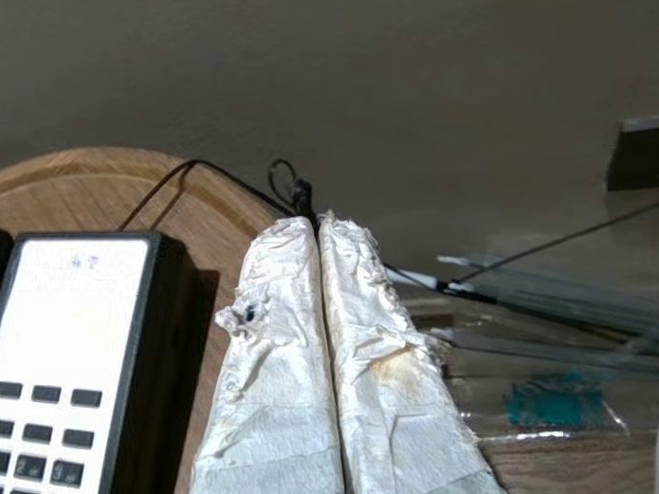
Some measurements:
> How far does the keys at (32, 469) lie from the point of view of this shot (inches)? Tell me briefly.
Seen from the camera, the keys at (32, 469) lies at a depth of 9.8 in.
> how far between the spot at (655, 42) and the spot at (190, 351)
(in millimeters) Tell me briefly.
Measured point to point, the spot at (655, 42) and the spot at (190, 351) are 385 mm apart.
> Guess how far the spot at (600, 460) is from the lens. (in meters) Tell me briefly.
From the viewpoint of this photo, the spot at (600, 460) is 0.762 m away.
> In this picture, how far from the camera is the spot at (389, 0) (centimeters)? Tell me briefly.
From where the picture was taken, the spot at (389, 0) is about 42.3 cm away.
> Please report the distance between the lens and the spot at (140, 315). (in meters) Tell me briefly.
The range from the camera to the spot at (140, 315) is 0.265 m.
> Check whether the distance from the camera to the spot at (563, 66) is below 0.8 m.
Yes.
